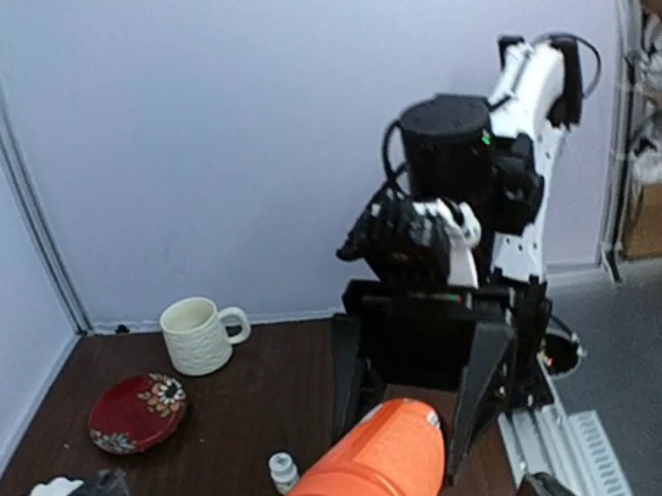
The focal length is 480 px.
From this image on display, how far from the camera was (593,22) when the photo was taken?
0.60 meters

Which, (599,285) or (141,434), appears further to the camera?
(599,285)

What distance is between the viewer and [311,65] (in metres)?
0.66

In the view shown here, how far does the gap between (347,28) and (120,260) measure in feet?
1.85

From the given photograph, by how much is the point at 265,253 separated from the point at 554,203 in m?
0.50

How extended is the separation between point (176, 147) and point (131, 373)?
1.228 ft

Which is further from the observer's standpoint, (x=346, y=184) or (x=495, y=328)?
(x=346, y=184)

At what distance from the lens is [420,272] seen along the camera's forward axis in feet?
0.72

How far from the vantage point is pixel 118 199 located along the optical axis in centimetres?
77.3

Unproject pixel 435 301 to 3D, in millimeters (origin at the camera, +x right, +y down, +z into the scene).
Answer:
(56, 28, 255)

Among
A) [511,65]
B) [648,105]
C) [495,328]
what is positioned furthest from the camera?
[648,105]

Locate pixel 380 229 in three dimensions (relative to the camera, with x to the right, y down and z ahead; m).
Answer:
(0.020, -0.008, 0.197)

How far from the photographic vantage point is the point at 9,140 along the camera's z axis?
70.3cm

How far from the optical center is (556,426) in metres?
0.53

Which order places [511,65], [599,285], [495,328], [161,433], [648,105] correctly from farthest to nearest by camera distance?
1. [599,285]
2. [648,105]
3. [161,433]
4. [511,65]
5. [495,328]

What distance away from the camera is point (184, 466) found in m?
0.56

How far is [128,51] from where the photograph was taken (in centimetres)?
65.1

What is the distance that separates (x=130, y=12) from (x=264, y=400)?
601mm

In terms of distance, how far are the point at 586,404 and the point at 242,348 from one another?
520mm

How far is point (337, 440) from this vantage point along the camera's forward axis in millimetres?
230

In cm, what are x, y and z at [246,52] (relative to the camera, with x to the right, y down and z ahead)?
(-12.0, -28.3, 65.5)

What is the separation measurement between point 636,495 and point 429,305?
0.41 meters
